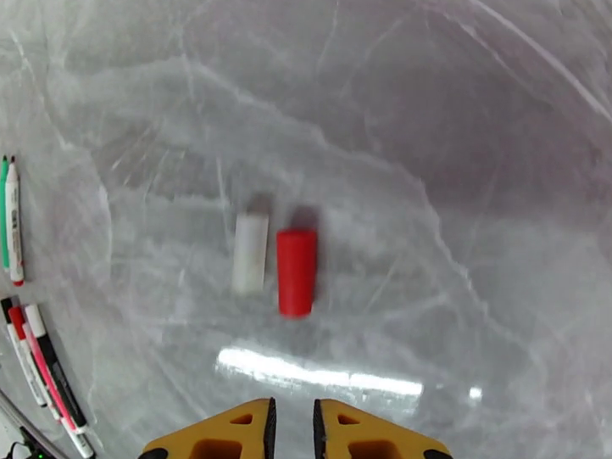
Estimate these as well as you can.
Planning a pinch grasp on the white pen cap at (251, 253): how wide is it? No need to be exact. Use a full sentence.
The estimated width of the white pen cap at (251, 253) is 16 mm.

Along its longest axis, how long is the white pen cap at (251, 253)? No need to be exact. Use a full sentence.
The true length of the white pen cap at (251, 253), not its pixel size, is 40 mm.

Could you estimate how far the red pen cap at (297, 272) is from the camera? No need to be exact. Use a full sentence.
The distance from the camera to the red pen cap at (297, 272) is 157 mm.

